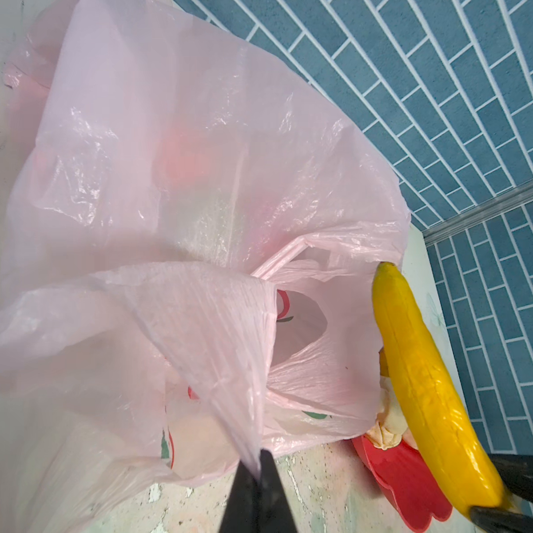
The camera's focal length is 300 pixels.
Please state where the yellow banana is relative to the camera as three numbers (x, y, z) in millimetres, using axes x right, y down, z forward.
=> [105, 82, 153]
